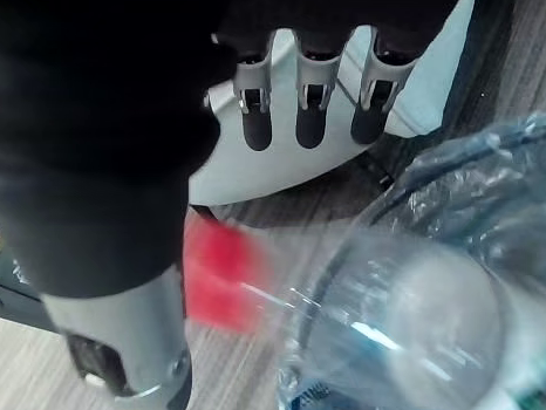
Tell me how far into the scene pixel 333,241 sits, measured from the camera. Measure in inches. It's roughly 6.2 inches from the lens.
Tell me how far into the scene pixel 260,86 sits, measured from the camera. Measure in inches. It's roughly 6.5 inches from the lens.
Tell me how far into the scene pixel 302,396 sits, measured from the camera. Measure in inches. It's roughly 6.9 inches from the lens.
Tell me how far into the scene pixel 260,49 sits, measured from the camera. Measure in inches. It's roughly 5.3 inches from the lens.
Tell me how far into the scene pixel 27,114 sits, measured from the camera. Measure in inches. It's roughly 1.6 inches from the lens.
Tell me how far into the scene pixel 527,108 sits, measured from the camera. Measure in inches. It's roughly 20.3 inches from the lens.
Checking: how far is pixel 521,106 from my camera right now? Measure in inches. Maybe 20.7 inches.
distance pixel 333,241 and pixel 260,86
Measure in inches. About 3.0 inches, straight-line.
